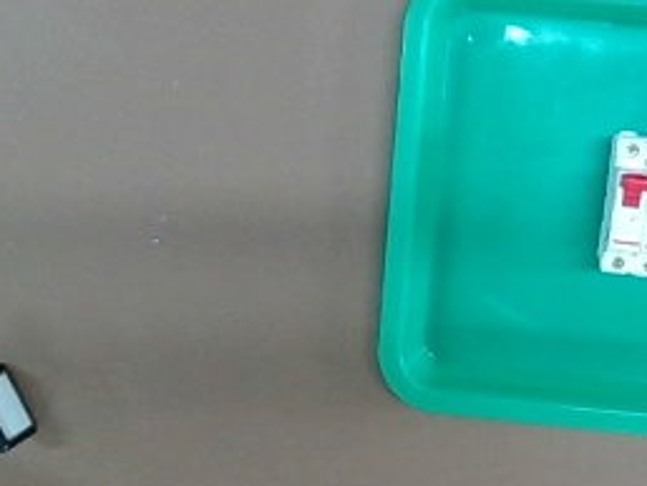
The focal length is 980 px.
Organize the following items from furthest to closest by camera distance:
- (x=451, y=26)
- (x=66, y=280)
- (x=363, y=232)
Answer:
(x=66, y=280) > (x=363, y=232) > (x=451, y=26)

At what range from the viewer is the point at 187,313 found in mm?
636

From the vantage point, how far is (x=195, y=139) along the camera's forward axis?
2.020 ft

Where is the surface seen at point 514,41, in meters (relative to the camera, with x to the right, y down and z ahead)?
(0.112, -0.119, 0.565)

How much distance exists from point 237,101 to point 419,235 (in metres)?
0.137

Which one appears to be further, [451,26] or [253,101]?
[253,101]

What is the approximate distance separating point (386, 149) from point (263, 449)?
208mm

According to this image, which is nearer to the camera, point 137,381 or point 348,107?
point 348,107

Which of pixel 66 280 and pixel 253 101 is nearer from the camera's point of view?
pixel 253 101

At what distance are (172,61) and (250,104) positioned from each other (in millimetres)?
53

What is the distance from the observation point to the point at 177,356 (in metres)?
0.643

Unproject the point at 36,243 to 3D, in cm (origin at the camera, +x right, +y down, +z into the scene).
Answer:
(-17.5, 0.0, 64.9)

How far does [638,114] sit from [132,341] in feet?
1.133

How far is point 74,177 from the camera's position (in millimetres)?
636

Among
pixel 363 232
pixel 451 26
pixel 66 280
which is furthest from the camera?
pixel 66 280

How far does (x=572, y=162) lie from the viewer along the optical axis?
569mm

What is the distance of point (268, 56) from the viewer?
597 mm

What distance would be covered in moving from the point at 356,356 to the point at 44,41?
26.9cm

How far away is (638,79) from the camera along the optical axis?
552 mm

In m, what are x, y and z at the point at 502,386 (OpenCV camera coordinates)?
(0.109, 0.087, 0.587)

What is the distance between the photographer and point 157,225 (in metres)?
0.630

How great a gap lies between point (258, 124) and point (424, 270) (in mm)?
134

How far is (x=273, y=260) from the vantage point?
61.8 centimetres
